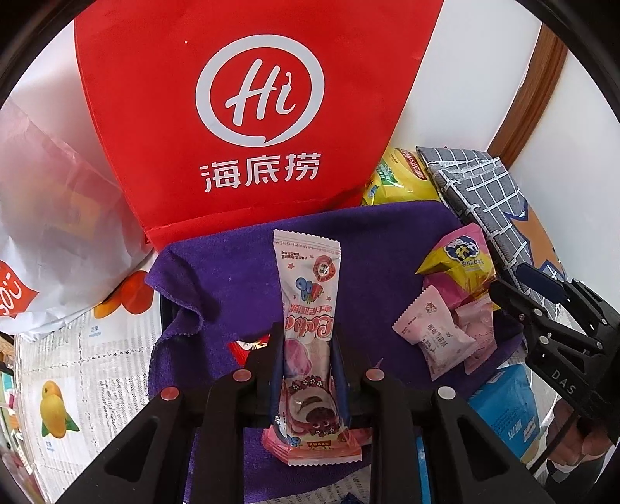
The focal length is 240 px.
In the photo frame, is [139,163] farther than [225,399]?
Yes

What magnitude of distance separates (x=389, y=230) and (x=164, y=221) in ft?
0.76

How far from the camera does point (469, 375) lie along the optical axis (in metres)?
0.17

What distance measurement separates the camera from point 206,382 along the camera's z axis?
0.15 metres

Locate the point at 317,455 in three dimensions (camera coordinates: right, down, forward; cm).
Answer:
(0.5, 8.1, 8.1)

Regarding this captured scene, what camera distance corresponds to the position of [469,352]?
164 mm

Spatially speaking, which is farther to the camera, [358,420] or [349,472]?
[349,472]

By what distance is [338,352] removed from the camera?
93 mm

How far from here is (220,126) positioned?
12.9 centimetres

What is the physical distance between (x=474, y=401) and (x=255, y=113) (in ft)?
0.86

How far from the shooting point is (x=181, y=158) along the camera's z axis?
0.14m

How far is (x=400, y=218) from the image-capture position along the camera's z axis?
256 millimetres

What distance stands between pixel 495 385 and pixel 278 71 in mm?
278

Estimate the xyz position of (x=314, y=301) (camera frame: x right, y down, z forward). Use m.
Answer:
(0.004, 0.014, 0.108)

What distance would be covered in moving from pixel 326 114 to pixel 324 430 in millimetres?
189

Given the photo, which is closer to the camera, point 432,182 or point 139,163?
point 139,163

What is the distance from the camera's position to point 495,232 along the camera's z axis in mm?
219

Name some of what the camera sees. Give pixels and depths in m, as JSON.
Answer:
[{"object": "long pink stick wrapper", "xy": [310, 306], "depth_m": 0.107}, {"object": "small pink packet", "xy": [434, 337], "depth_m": 0.172}]
